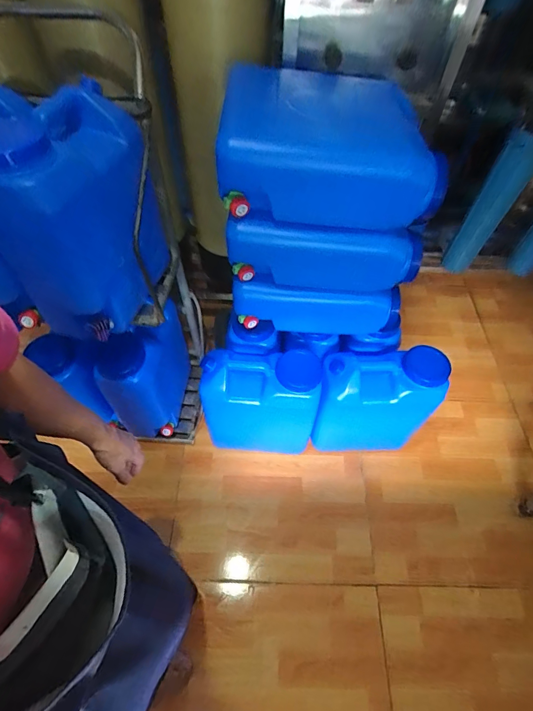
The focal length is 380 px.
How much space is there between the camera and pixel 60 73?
97.2 cm

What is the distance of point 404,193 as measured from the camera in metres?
0.748

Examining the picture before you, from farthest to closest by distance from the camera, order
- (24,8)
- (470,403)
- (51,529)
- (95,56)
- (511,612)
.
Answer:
(470,403) > (511,612) > (95,56) > (24,8) > (51,529)

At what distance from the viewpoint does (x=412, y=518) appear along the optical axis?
50.07 inches

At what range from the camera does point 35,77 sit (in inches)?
39.48

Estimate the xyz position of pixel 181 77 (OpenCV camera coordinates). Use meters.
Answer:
(-0.242, -0.796, 1.083)

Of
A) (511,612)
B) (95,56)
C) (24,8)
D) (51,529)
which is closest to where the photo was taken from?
(51,529)

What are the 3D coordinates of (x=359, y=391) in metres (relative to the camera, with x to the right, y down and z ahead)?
(0.263, 0.103, 1.068)

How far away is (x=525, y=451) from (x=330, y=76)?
144.4 centimetres

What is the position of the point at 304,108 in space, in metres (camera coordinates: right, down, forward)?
(0.077, -0.498, 0.760)

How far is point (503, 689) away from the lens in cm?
100.7

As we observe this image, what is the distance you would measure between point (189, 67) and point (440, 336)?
1459 mm

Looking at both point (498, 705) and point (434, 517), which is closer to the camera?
point (498, 705)

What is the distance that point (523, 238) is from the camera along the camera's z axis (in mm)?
1702

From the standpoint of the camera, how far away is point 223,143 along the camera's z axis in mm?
705

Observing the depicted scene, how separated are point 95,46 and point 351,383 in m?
1.078

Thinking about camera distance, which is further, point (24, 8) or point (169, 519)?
point (169, 519)

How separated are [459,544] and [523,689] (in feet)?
1.177

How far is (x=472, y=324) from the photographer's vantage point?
5.974 ft

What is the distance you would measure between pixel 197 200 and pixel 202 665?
4.613ft

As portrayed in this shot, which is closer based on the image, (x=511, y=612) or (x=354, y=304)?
(x=354, y=304)

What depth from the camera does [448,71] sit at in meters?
0.974

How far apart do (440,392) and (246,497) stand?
0.707 m
